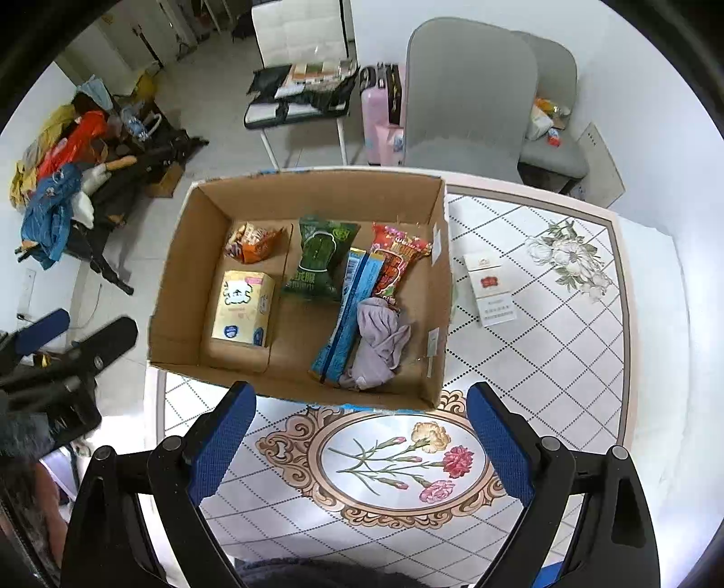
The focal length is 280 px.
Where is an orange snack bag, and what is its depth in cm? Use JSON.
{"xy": [254, 244], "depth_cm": 33.7}
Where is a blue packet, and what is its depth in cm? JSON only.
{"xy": [346, 317], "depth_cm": 32.2}
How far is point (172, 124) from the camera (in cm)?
158.0
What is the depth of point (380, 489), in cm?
31.8
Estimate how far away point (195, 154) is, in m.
1.43
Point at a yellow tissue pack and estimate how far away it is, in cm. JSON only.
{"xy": [242, 308], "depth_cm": 32.7}
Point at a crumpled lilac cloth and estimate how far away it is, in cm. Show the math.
Location: (380, 348)
Edges: (368, 388), (387, 303)
Size in the image = √((387 − 368)² + (388 − 303)²) = 87 px
Physical size ≈ 9.8 cm
Depth = focal length × physical size ÷ size in the image = 280 × 9.8 ÷ 87 = 31.5 cm
